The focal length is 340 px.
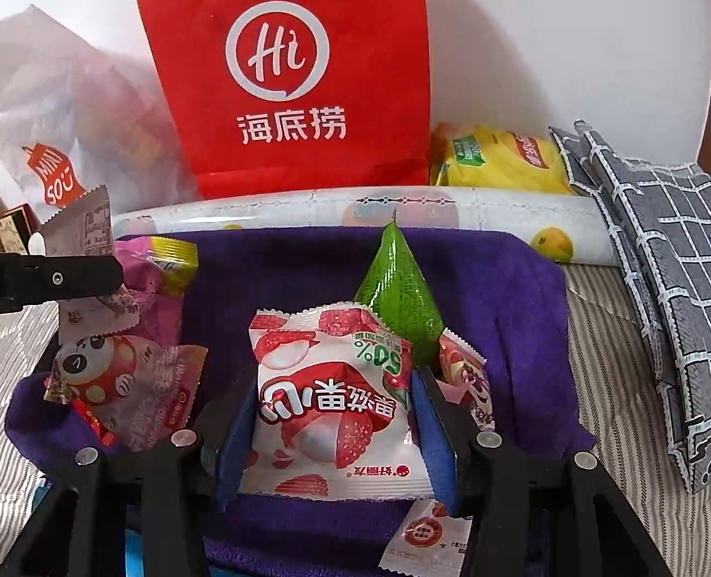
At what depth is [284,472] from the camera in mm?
89

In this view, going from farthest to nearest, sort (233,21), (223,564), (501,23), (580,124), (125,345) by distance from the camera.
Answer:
(501,23) > (580,124) > (233,21) > (125,345) > (223,564)

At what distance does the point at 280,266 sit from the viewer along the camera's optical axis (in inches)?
9.60

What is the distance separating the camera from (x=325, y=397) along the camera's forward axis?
9.8 cm

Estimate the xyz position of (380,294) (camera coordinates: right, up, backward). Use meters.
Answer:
(0.013, -0.003, -0.177)

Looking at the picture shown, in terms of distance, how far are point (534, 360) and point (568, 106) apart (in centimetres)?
33.0

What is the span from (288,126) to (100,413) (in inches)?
9.55

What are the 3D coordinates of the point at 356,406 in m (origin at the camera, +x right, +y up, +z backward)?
(0.000, -0.035, -0.098)

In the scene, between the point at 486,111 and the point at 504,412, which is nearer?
the point at 504,412

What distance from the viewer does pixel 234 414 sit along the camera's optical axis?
83mm

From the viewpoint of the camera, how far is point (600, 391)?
16.7 centimetres

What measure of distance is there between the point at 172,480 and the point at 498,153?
1.072 feet

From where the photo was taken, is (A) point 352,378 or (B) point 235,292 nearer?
(A) point 352,378

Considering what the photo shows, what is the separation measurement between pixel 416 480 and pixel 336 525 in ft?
0.22

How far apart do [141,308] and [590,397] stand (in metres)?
0.28

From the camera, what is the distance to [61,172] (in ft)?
0.81

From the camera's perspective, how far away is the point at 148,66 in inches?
11.76

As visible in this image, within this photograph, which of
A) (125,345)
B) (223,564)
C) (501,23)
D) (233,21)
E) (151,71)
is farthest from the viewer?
(151,71)

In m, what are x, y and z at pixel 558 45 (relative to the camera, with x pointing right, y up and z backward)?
(0.228, 0.266, -0.253)

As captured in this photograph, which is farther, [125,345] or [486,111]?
[486,111]

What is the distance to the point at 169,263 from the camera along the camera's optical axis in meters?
0.20

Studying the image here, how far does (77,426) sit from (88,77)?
1.028 ft

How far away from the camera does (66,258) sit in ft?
0.34
